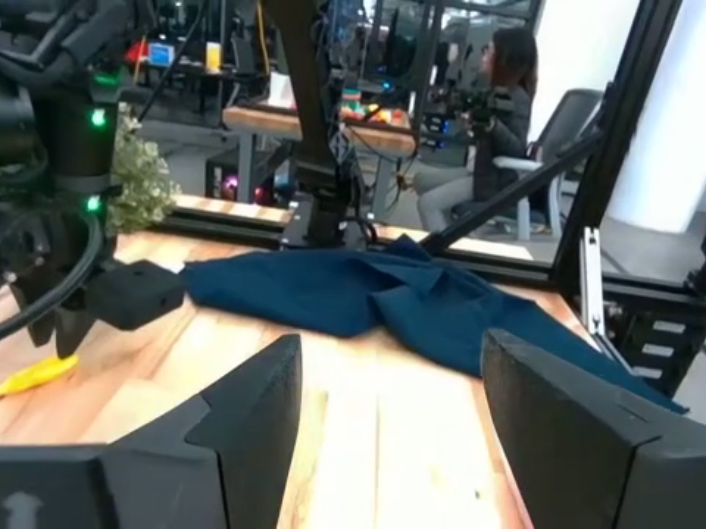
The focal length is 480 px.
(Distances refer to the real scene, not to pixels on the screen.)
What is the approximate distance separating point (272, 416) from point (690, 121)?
466.9 centimetres

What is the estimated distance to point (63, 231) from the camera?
310 mm

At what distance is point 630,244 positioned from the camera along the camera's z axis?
3.65m

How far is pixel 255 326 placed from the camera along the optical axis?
1.708 feet

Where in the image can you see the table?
(349, 426)

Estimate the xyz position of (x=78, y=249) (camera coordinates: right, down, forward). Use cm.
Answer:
(-19.0, -1.1, 32.6)

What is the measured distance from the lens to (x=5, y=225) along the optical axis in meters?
0.28

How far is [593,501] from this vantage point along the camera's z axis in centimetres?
6.6

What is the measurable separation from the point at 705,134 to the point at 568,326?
411.8cm

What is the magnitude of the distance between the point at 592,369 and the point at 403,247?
0.963ft

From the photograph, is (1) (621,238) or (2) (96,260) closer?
(2) (96,260)

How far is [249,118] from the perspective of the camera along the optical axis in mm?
1925

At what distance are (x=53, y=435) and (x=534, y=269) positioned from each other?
666 millimetres

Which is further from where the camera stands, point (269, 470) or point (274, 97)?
point (274, 97)

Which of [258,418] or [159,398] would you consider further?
[159,398]

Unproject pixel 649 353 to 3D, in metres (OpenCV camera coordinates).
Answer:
(0.473, 0.142, 0.760)

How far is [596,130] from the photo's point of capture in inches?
25.33

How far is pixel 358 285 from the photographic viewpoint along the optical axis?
0.61 m
